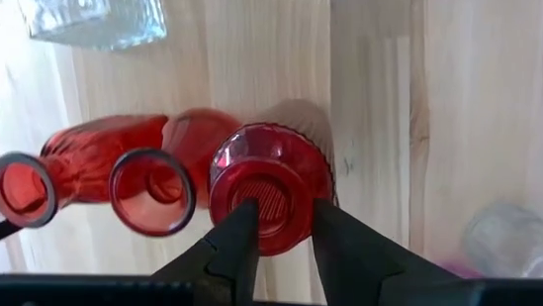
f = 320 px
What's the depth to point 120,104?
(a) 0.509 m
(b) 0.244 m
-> b
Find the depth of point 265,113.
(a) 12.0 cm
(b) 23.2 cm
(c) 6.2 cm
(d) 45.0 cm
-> b
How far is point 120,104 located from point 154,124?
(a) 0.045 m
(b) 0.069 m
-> a
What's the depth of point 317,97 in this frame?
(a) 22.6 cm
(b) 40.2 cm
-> a
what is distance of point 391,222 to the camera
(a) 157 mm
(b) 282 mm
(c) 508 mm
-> b
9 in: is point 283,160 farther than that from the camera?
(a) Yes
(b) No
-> b
